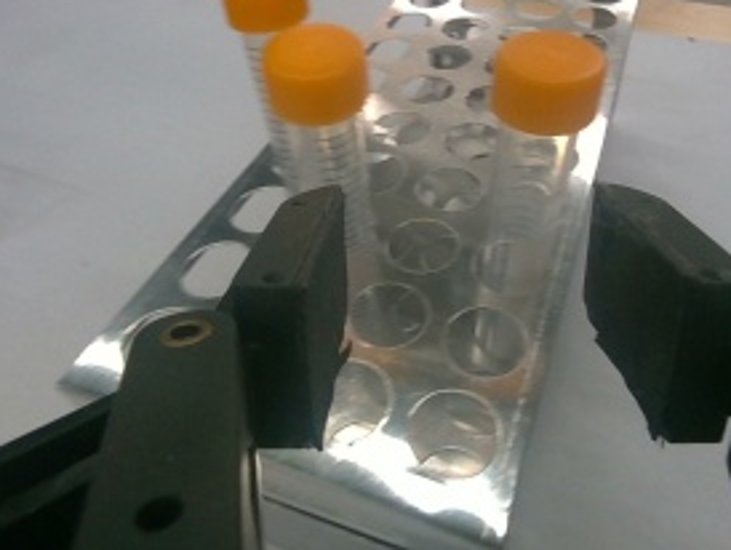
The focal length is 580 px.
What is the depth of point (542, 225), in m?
0.131
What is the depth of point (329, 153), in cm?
12.5
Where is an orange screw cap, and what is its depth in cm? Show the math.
Location: (316, 62)
Edges: (265, 74), (366, 74)
Apparent size = 366 − 265 = 101 px
Physical size ≈ 2.0 cm
Depth = focal length × physical size ÷ apparent size = 580 × 2.0 ÷ 101 = 11.5 cm
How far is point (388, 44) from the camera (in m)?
0.230
